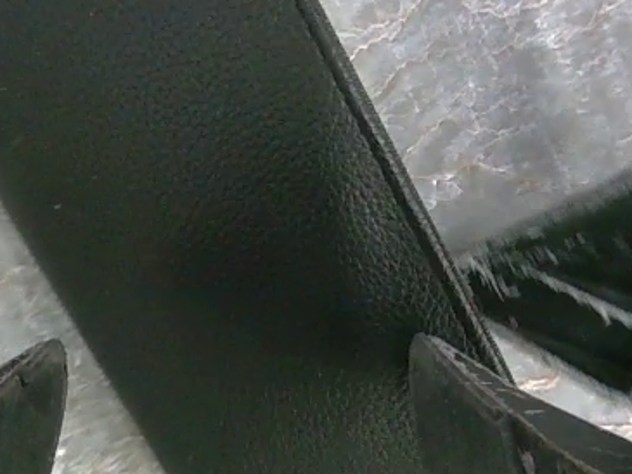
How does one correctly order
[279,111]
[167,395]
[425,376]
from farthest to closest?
[167,395] > [279,111] > [425,376]

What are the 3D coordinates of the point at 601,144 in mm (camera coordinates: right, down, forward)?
(119, -39, 300)

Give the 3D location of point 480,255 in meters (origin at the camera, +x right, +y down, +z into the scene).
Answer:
(0.051, 0.006, 0.220)

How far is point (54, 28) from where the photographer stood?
0.174 m

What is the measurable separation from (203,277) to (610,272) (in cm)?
11.3

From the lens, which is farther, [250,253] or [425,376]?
[250,253]

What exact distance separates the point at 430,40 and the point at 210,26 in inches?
5.09

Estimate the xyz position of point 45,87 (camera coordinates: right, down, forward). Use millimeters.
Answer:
(-73, -40, 178)

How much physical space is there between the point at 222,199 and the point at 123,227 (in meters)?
0.031

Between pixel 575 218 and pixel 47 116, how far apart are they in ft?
0.489

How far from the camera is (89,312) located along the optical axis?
19.3 cm

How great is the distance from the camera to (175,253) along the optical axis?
0.179 m

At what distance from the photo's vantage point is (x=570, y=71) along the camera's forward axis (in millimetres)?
298

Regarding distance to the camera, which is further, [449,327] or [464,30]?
[464,30]

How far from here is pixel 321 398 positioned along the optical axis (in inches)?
6.98

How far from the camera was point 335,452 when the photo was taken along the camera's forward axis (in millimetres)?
181

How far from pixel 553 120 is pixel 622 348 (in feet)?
0.405

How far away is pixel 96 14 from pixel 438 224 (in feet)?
0.479

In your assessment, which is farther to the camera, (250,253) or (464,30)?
(464,30)

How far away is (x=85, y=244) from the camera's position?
187 mm

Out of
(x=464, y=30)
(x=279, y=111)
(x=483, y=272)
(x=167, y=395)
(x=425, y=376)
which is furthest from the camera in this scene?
(x=464, y=30)

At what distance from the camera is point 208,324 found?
0.181 metres

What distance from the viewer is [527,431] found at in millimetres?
94
